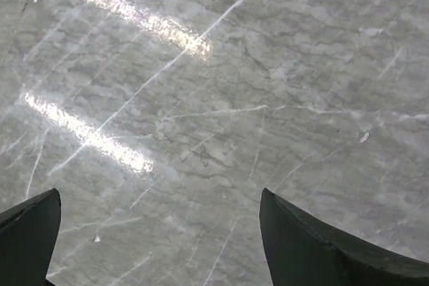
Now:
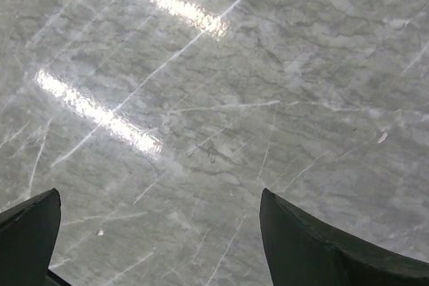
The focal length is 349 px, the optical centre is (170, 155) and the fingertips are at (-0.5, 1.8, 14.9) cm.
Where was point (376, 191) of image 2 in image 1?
[361, 188]
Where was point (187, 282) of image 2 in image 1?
[183, 285]
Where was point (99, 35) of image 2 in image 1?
[95, 48]
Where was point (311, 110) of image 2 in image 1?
[297, 113]
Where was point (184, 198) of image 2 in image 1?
[178, 201]
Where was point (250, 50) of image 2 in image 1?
[238, 58]
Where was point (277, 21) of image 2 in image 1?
[262, 32]
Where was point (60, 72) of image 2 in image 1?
[57, 83]
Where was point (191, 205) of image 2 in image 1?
[186, 209]
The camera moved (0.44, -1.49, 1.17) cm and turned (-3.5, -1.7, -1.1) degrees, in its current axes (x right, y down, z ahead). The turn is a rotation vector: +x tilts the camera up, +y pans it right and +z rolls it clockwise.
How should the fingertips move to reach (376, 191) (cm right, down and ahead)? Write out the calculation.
In image 1: (361, 188)
Lens distortion: small
Corrected for the turn = (361, 188) rotated by (3.5, 1.7, 1.1) degrees = (373, 171)
Disparity in y = 171 − 191 = -20 px
Pixels from centre = 171 − 155 = 16 px
Depth = (focal length × move down − pixels from centre × move ahead) / disparity = (349 × (-1.49) − 16 × 1.17) / (-20) = (-520.01 − 18.72) / (-20) = -538.73 / (-20) = 26.9 cm
Right of the camera ≈ 16.1 cm
Down from the camera ≈ 2.8 cm
Offset = (right, down, depth) − fingertips = (16.1, 2.8, 26.9) − (-0.5, 1.8, 14.9) = (16.6, 1.0, 12.0) cm
Would the fingertips close on that exact spot? no
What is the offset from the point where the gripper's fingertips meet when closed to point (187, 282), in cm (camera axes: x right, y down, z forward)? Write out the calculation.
In image 1: (183, 285)
Lens distortion: small
Corrected for the turn = (183, 285) rotated by (3.5, 1.7, 1.1) degrees = (191, 262)
Disparity in y = 262 − 282 = -20 px
Pixels from centre = 262 − 155 = 107 px
Depth = (focal length × move down − pixels from centre × move ahead) / disparity = (349 × (-1.49) − 107 × 1.17) / (-20) = (-520.01 − 125.19) / (-20) = -645.2 / (-20) = 32.3 cm
Right of the camera = (x − centre x) × depth / focal length = (187 − 170) × 32.3 / 349 = 1.6 cm
Down from the camera = (y − centre y) × depth / focal length = (282 − 155) × 32.3 / 349 = 11.8 cm
Offset = (right, down, depth) − fingertips = (1.6, 11.8, 32.3) − (-0.5, 1.8, 14.9) = (2.1, 10.0, 17.4) cm
Would the fingertips close on that exact spot? no
